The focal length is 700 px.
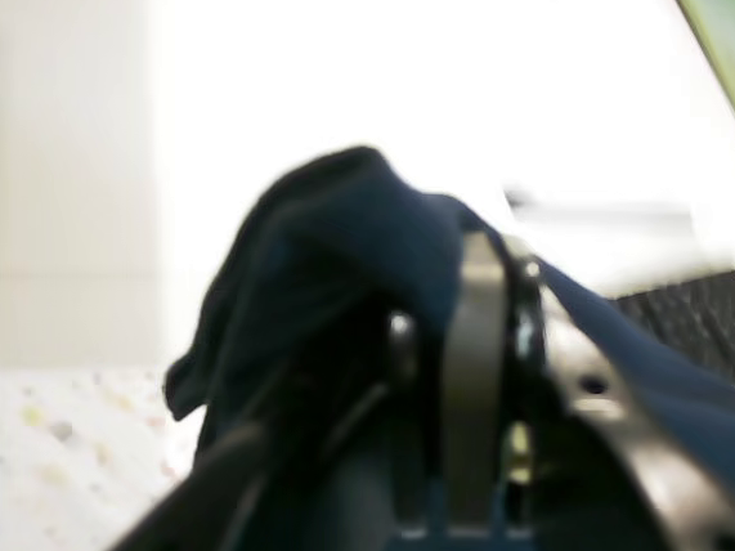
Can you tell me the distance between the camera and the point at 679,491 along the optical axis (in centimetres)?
6.6

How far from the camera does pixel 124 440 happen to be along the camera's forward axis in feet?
1.522

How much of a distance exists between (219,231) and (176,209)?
0.123ft

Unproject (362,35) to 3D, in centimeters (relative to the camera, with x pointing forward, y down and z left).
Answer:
(68.4, -22.6, 0.1)

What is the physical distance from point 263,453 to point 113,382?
0.438 m

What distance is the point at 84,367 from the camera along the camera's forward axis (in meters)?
0.483

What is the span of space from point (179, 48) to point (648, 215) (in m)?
0.436

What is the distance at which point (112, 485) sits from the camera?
44.8 centimetres

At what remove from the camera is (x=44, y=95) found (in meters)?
0.604

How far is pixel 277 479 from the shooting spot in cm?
7.6

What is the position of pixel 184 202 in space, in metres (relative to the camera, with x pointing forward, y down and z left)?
(0.561, -0.054, 0.136)

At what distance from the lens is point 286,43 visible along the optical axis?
0.668 m

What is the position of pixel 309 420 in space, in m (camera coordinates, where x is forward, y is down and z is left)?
(0.085, 0.018, 0.007)

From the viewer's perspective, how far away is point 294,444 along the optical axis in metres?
0.081

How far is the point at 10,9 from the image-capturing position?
2.152 ft

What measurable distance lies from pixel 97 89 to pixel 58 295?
0.197m
